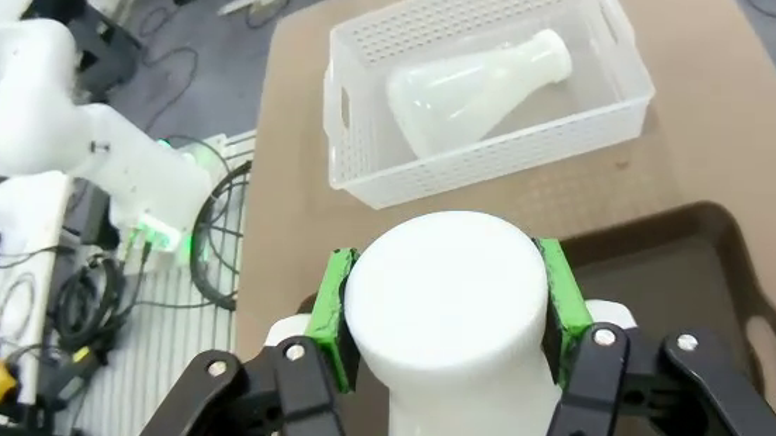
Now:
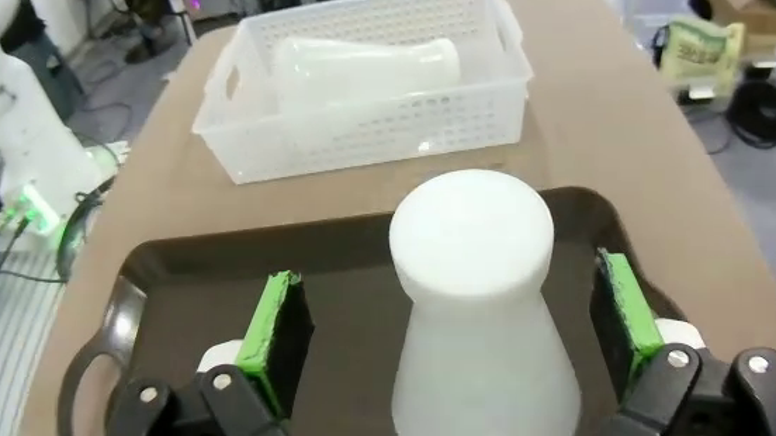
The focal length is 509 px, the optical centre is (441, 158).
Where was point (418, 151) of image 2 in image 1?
[545, 158]
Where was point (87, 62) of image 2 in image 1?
[136, 14]
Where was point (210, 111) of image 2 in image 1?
[337, 157]
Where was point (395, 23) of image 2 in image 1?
[489, 3]
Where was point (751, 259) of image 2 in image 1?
out of view
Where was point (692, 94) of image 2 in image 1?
out of view
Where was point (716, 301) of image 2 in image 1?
out of view
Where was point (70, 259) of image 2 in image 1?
[204, 270]
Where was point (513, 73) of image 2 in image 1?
[628, 71]
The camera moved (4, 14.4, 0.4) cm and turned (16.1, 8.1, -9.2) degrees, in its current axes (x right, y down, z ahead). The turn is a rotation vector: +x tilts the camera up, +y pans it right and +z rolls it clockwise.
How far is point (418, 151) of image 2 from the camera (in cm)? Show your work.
Match in image 1: (545, 158)
Lens distortion: small
Corrected for the turn = (545, 158) rotated by (-16.1, -8.1, 9.2) degrees = (461, 315)
Shift in y = 315 − 151 = 164 px
Pixels from centre = 315 − 158 = 157 px
Depth = (focal length × move down − pixels from centre × move ahead) / shift = (509 × 14.4 − 157 × 0.4) / 164 = (7329.6 − 62.8) / 164 = 7266.8 / 164 = 44.3 cm
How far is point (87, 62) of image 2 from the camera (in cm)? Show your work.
Match in image 1: (136, 14)
Lens distortion: too large to triangulate
Depth by eye ≈ 292.0 cm
